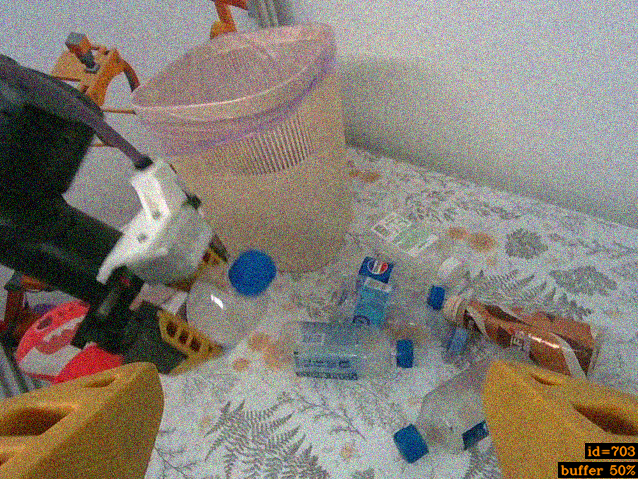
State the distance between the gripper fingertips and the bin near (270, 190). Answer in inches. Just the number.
16.5
